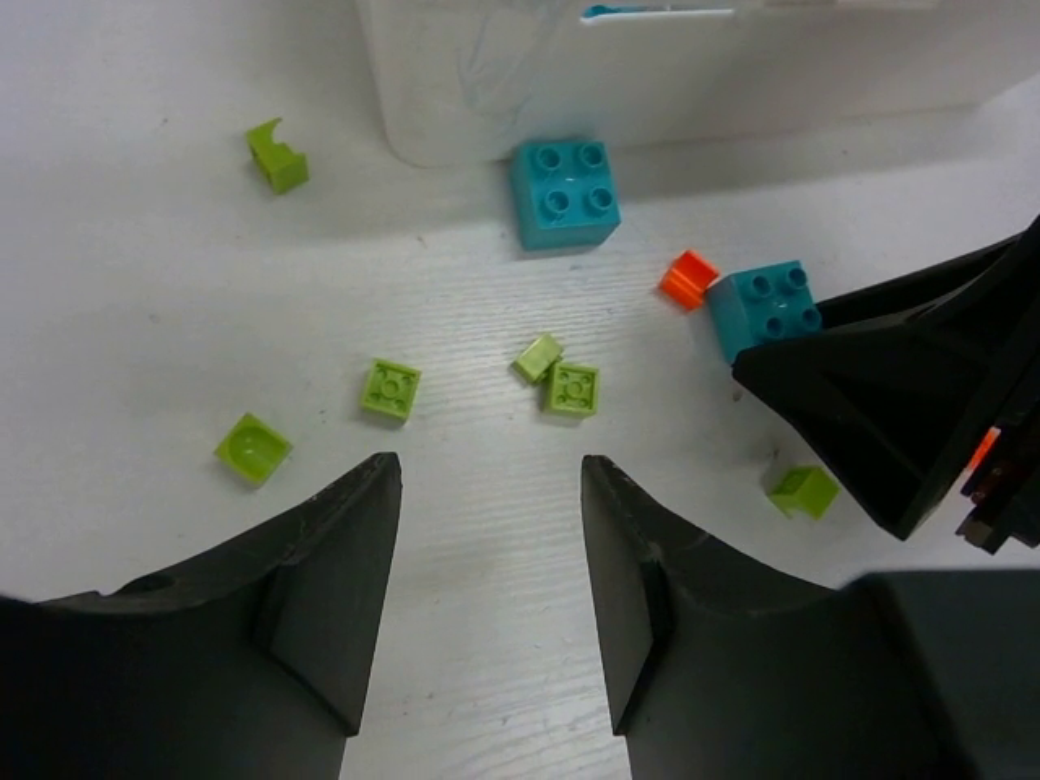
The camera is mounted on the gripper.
**Tell me if the orange lego located at (691,280) would slide into a 2.8 centimeters opening without touching the sides. Yes or no?**
yes

**What width must the gripper clear to close on the teal lego located at (566,192)? [cm]**
3.6 centimeters

**Find the real distance, not the image one, between the orange lego located at (691,280) and the teal lego located at (566,192). [cm]**
6.1 centimeters

**I want to know how far the orange lego located at (691,280) is from the camera. [cm]**
24.2 centimeters

**What is the depth value of the teal lego located at (566,192)? [cm]**
21.5 centimeters

